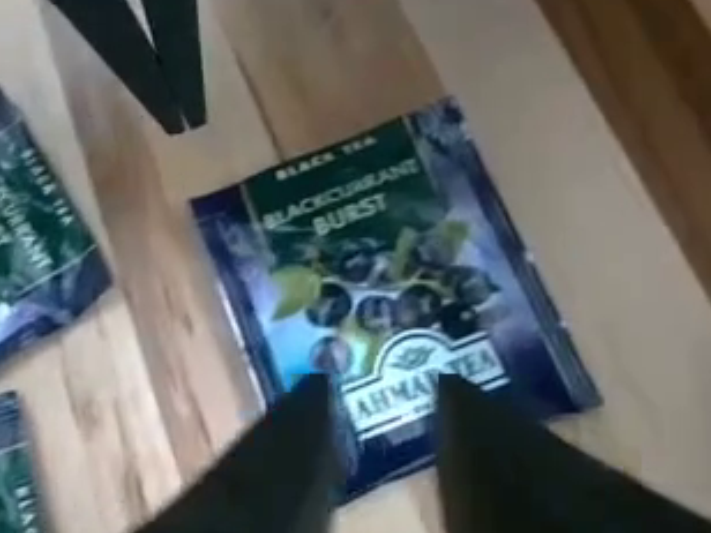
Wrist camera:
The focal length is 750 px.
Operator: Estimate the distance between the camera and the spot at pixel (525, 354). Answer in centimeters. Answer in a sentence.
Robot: The depth is 15.6 centimetres.
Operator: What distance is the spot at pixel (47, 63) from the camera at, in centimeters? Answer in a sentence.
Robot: I'd say 19.0 centimetres.
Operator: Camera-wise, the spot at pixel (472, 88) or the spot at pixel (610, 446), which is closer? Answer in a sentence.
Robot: It looks like the spot at pixel (610, 446) is nearer.
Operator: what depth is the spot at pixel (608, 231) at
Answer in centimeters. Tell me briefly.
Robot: Estimated at 16.8 centimetres.
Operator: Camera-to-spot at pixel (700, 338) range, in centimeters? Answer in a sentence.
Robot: That's 15.9 centimetres.
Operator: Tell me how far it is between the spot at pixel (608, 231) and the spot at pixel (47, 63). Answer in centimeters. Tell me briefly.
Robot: Straight line: 14.5 centimetres.
